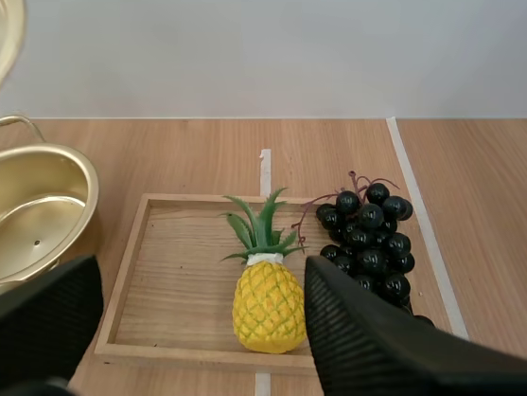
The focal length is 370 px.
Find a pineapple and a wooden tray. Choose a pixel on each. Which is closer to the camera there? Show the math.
Pineapple: pixel (270, 297), depth ~ 26.6 cm
Wooden tray: pixel (168, 317), depth ~ 31.7 cm
Comparison: 26.6 < 31.7
Closer to the camera: pineapple
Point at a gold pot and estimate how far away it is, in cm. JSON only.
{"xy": [17, 207], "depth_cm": 39.8}
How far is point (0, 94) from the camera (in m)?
0.487
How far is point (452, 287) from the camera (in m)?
0.332
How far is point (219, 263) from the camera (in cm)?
34.8
